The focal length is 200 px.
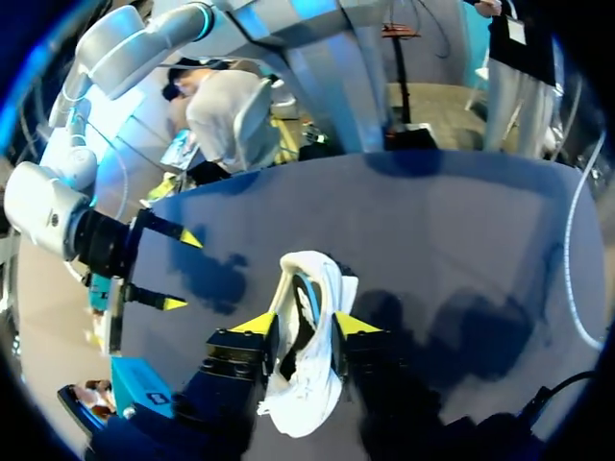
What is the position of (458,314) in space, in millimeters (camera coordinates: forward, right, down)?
(215, 220, 115)

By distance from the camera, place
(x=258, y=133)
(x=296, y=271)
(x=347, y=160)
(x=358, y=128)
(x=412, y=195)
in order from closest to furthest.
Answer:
(x=296, y=271)
(x=412, y=195)
(x=347, y=160)
(x=358, y=128)
(x=258, y=133)

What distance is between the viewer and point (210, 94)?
2.066 feet

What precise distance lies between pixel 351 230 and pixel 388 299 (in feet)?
0.42

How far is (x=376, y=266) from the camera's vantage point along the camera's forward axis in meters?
0.30

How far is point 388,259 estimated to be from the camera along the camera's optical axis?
11.51 inches

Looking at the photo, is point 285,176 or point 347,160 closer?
point 347,160

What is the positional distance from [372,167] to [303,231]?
184mm

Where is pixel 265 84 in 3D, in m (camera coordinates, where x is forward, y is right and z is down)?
(0.791, -0.199, -0.741)

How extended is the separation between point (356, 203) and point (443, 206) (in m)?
0.16

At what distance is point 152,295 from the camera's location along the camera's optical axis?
0.22 m

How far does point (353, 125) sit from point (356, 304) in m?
0.59

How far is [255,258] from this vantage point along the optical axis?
395 mm

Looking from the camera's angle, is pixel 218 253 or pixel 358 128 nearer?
pixel 218 253

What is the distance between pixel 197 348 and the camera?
370 millimetres

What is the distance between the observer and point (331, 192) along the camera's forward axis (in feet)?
1.25

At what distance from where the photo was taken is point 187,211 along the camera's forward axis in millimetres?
581

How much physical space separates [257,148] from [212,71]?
50.3 centimetres

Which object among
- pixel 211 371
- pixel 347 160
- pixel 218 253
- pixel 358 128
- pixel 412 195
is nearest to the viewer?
pixel 211 371

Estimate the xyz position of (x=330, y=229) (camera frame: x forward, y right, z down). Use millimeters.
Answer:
(353, 42, -10)

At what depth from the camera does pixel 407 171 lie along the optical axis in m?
0.33

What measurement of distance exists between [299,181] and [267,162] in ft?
2.66

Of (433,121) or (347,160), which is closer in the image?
(347,160)
